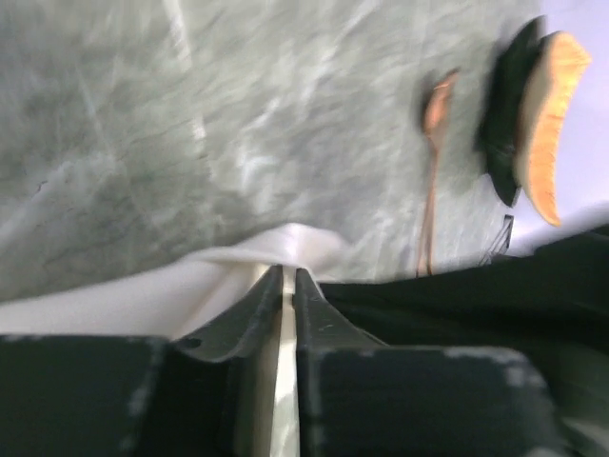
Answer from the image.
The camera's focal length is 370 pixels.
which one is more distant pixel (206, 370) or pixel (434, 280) Pixel (434, 280).
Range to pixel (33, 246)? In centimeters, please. 10.6 cm.
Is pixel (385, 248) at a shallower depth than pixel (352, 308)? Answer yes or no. No.
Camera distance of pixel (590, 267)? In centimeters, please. 9.0 cm.
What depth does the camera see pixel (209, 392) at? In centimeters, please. 4.5 cm.
